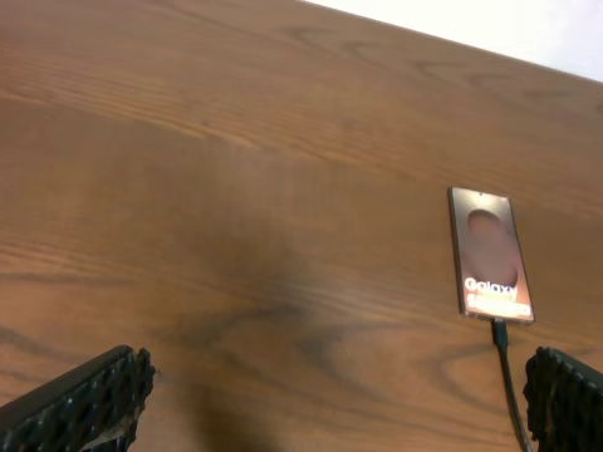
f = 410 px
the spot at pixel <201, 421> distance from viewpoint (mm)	301
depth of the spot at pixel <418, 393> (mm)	335
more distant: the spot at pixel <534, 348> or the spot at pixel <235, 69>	spot at pixel <235, 69>
